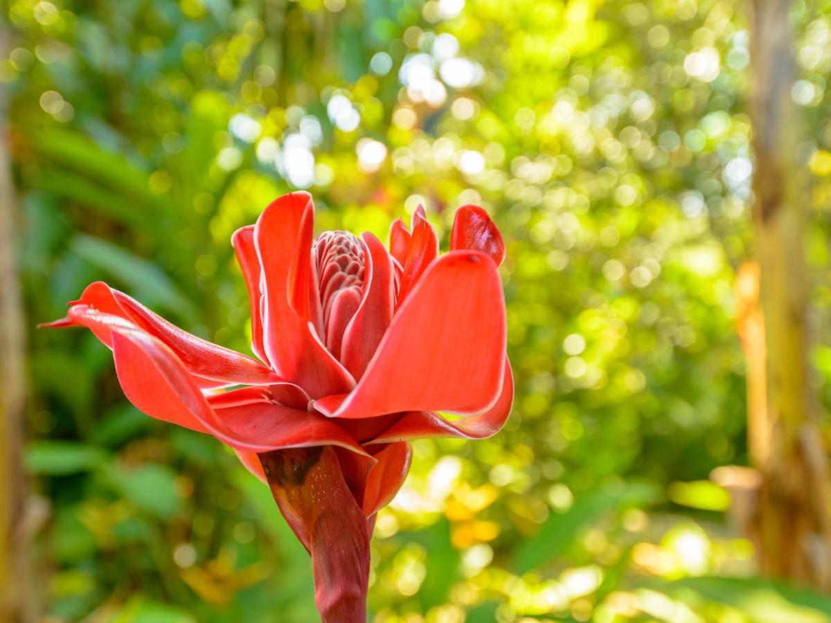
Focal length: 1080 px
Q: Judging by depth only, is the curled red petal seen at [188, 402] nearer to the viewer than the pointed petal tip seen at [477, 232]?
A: Yes
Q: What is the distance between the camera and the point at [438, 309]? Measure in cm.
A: Approximately 30.5 cm
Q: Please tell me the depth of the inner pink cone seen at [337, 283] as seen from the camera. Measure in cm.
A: Approximately 38.7 cm
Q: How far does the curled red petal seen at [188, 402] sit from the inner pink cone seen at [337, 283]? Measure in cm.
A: Approximately 9.4 cm
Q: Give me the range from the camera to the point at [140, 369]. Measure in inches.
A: Approximately 12.3 in
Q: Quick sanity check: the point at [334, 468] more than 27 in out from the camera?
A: No
